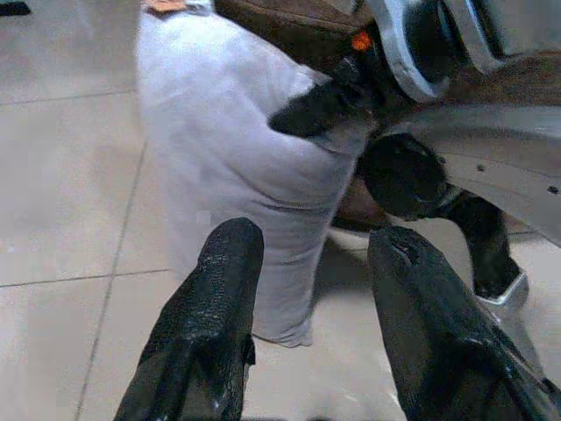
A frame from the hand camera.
The spot at pixel <230, 305> lies at roughly 2.6 in from the camera.
The distance from the spot at pixel <230, 305> to the spot at pixel <421, 246> is 1.7 in.
Of the two, the spot at pixel <445, 53> and the spot at pixel <74, 317>, the one nearest the camera is the spot at pixel <445, 53>.
Looking through the camera, the spot at pixel <133, 254> is about 25.0 in away.
The range offset of the spot at pixel <312, 208> beyond the spot at pixel <421, 246> is 10.5 in.
